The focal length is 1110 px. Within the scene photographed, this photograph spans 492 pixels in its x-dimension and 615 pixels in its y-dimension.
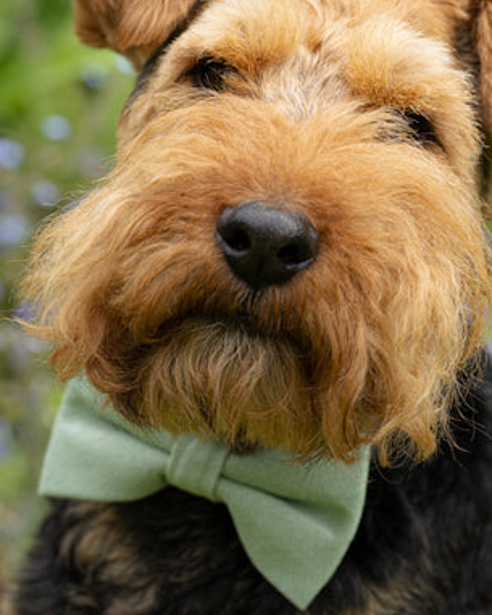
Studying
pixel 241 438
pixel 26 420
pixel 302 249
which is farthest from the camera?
pixel 26 420

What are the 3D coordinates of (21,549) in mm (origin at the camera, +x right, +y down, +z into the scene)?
(-705, 761, 3579)

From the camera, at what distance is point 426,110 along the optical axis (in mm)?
2306

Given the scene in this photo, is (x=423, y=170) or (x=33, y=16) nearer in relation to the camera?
(x=423, y=170)

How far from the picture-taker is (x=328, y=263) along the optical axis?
5.90 ft

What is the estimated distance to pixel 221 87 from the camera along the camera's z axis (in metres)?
2.35

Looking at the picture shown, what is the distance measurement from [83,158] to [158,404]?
87.7 inches

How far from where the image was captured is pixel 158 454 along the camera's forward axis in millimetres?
2249

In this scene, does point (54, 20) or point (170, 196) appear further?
point (54, 20)

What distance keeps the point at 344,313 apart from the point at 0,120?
359 cm

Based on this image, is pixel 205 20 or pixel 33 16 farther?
pixel 33 16

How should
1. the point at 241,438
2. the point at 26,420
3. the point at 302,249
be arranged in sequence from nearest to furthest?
the point at 302,249, the point at 241,438, the point at 26,420

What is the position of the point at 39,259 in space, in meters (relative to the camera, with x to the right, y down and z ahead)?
(-0.41, -0.10, 2.24)

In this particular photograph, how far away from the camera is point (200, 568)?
2.28 metres

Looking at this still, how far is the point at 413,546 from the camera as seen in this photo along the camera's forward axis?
7.51 feet

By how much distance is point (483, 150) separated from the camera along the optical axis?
8.13 ft

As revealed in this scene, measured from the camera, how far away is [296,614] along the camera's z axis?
7.32 feet

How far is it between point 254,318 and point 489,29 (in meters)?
1.00

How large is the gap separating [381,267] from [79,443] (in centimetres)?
83

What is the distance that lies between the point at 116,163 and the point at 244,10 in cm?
43

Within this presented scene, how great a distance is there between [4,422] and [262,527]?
6.61 feet

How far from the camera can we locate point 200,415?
199 cm

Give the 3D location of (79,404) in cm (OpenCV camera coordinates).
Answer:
(-36, 21, 247)
